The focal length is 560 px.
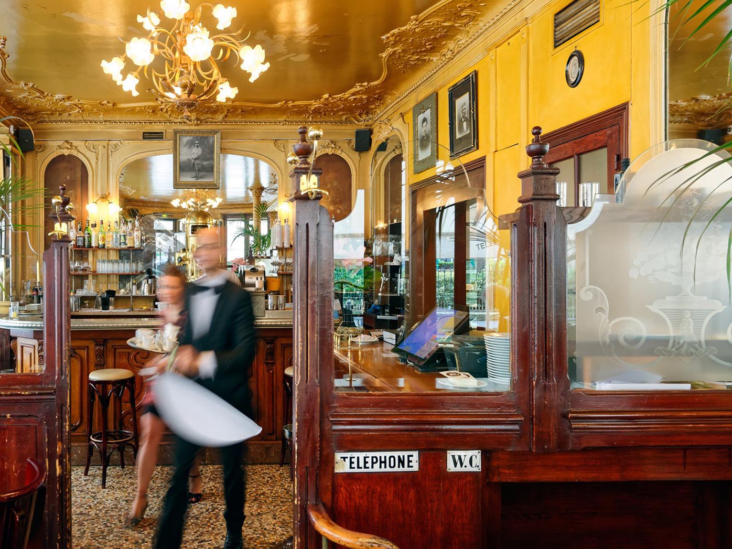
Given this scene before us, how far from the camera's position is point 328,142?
9.27 m

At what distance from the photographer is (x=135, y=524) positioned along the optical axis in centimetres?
333

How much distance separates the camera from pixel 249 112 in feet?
29.1

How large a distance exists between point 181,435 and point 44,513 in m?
0.64

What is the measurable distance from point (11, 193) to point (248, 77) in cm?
491

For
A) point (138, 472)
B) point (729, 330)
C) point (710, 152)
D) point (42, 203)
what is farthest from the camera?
point (42, 203)

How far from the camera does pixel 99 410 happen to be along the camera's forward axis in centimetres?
446

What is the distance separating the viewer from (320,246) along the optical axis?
184cm

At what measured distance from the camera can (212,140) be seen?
9085mm

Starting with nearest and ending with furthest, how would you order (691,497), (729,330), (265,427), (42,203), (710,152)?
(710,152) < (729,330) < (691,497) < (265,427) < (42,203)

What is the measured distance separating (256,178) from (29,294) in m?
9.59

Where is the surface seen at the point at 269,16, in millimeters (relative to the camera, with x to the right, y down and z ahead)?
(-969, -2587, 5646)

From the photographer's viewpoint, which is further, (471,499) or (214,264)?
(214,264)

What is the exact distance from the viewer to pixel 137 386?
4534 millimetres

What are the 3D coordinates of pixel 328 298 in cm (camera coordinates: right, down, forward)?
(-12, 8, 185)

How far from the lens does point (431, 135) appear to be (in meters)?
7.14

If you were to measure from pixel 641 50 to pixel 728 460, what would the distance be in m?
2.78

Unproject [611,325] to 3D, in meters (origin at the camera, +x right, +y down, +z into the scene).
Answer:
(0.81, 0.17, 1.85)

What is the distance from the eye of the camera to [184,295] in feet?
9.76

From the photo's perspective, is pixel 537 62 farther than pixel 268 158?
No

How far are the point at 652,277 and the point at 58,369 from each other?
243 cm

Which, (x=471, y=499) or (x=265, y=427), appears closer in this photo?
(x=471, y=499)

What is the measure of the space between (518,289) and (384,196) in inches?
297
